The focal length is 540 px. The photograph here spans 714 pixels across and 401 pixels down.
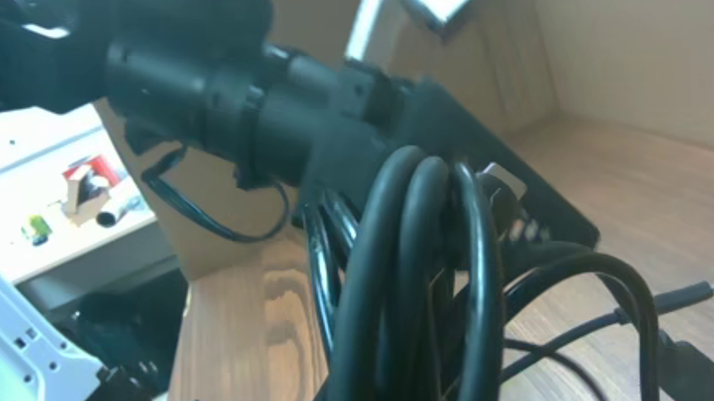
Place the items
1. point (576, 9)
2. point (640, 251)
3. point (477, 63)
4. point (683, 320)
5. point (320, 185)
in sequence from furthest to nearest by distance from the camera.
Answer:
point (477, 63), point (576, 9), point (640, 251), point (683, 320), point (320, 185)

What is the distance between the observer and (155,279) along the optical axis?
236.3cm

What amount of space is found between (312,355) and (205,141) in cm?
48.2

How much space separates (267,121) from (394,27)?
61mm

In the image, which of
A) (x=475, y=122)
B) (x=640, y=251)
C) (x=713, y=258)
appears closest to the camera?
(x=475, y=122)

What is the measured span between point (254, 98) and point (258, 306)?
658 mm

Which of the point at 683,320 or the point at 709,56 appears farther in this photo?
the point at 709,56

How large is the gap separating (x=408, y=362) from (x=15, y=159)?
9.058 ft

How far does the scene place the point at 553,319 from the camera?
21.21 inches

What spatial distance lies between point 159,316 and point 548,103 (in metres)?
1.89

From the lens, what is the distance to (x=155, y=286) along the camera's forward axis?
237.7 centimetres

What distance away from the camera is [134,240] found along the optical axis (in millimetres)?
2230

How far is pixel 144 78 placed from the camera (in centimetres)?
21.9

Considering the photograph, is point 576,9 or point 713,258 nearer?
point 713,258

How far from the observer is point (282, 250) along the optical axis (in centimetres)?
97.3

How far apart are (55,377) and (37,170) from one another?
7.460 feet

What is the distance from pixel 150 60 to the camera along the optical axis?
0.22m

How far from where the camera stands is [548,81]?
1.00m

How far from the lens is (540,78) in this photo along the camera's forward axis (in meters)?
1.00

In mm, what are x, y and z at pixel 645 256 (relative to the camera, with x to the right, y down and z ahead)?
(315, 61, 565)

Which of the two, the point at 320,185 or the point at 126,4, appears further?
the point at 126,4

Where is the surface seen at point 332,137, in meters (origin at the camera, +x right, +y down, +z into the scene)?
(-0.008, -0.022, 0.189)

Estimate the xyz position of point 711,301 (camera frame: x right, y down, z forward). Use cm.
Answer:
(32.7, 9.3, 47.3)
